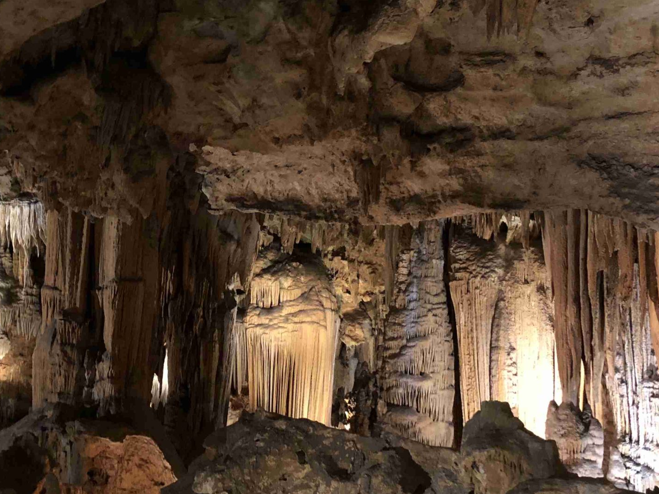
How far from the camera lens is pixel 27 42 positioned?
15.5ft

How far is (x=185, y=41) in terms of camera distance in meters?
4.67

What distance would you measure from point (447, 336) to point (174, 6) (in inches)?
177

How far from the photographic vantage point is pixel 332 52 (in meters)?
4.36

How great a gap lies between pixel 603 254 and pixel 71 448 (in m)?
4.42

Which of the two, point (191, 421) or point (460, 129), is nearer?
point (460, 129)

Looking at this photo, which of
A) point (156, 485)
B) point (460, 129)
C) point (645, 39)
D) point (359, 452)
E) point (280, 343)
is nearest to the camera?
point (359, 452)

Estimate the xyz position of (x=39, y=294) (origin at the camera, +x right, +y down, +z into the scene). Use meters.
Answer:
(-3.78, 0.61, 10.26)

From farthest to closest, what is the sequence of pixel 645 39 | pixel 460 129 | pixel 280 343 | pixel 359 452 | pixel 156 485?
pixel 280 343 → pixel 156 485 → pixel 460 129 → pixel 645 39 → pixel 359 452

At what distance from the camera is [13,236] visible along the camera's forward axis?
402 inches

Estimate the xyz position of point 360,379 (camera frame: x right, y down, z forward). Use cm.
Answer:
(35, 150, 908)

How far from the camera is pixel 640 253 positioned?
5671 mm

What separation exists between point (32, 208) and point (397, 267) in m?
4.91

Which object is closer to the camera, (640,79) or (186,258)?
(640,79)

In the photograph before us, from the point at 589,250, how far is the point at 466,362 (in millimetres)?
2032

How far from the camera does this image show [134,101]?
5.10m

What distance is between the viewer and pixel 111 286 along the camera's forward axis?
7.08 meters

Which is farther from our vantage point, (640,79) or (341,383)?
(341,383)

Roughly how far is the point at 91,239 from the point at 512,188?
4016 millimetres

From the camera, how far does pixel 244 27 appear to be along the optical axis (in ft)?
14.6

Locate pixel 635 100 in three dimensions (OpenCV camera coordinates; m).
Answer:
(1.88, -0.91, 4.92)

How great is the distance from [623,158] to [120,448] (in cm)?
452

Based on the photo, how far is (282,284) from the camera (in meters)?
8.89
